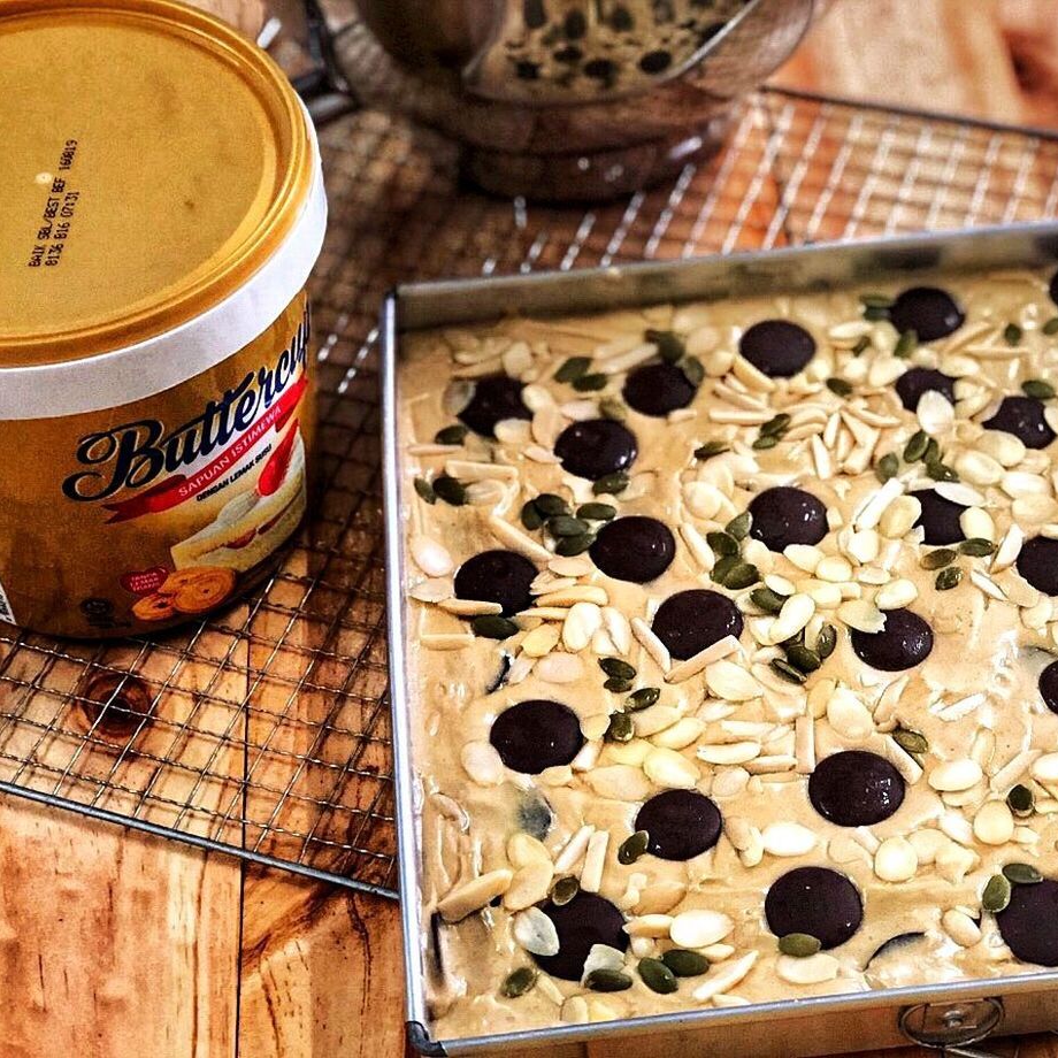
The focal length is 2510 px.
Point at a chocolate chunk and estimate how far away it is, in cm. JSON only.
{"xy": [856, 788], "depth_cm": 62.6}
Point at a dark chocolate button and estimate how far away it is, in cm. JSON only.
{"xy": [1048, 922], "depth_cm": 60.2}
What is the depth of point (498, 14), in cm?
71.5
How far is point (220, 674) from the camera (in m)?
0.68
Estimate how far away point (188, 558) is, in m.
0.66
